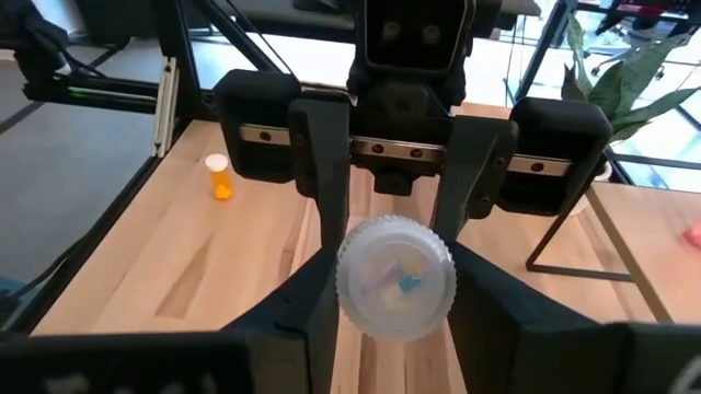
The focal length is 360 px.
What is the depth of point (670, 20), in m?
2.027
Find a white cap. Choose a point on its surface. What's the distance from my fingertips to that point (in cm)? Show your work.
Where the fingertips would meet: pixel (392, 258), depth ≈ 10.9 cm
White cap: pixel (395, 271), depth ≈ 8.8 cm
Ahead = object depth - fingertip depth = 8.8 - 10.9 = -2.1 cm
Right of the fingertips ≈ -0.1 cm
Down from the fingertips ≈ 0.0 cm
Straight-line distance = √(ahead² + right² + down²) = √((-2.1)² + (-0.1)² + 0.0²) = 2.1 cm
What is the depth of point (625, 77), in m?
0.426
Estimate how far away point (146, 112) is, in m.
0.605
